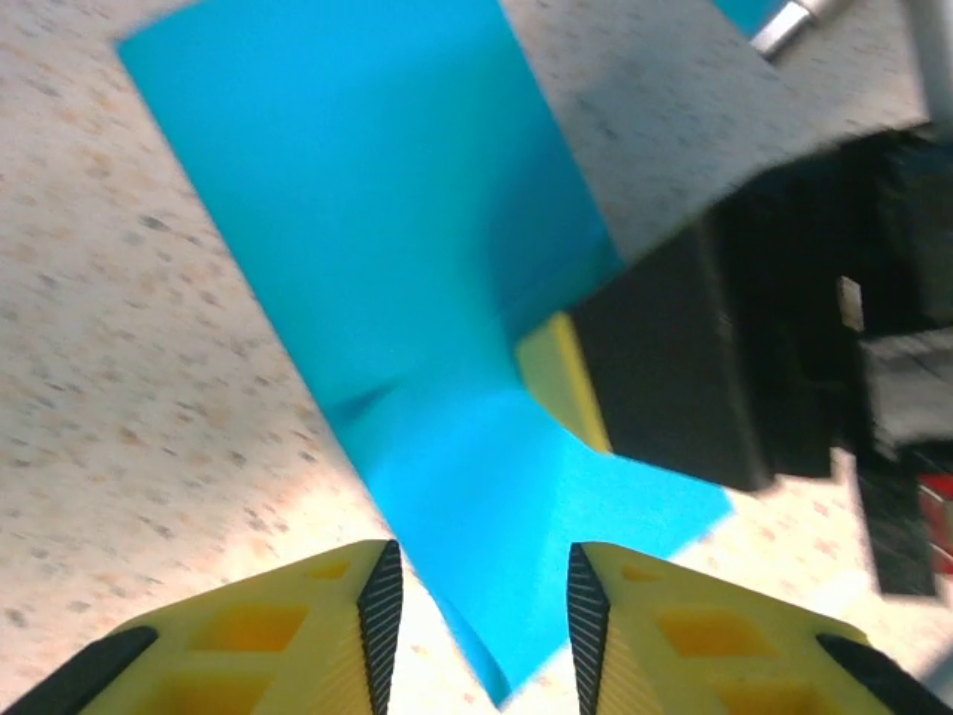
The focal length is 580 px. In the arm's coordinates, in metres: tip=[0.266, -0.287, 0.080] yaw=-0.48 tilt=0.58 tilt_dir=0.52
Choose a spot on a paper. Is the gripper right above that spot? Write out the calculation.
Paper: at (386, 252)
Going straight down, the gripper lands at: (403, 483)
Gap right in the picture ≈ -0.005 m
Gap up in the picture ≈ 0.063 m
Picture right, in the arm's axes = (cos(yaw), sin(yaw)) = (cos(-0.48), sin(-0.48)) = (0.887, -0.462)
Picture up, in the arm's axes = (-sin(yaw), cos(yaw)) = (0.462, 0.887)
Move = gap right × picture right + gap up × picture up = -0.005 × (0.887, -0.462) + 0.063 × (0.462, 0.887) = (0.025, 0.058) m
Target = tip + move = (0.266, -0.287) + (0.025, 0.058) = (0.291, -0.229) m
Distance to move = √(0.025² + 0.058²) = 0.063 m
Lined up (within 0.02 m)? 0.063 ≥ 0.02, so no
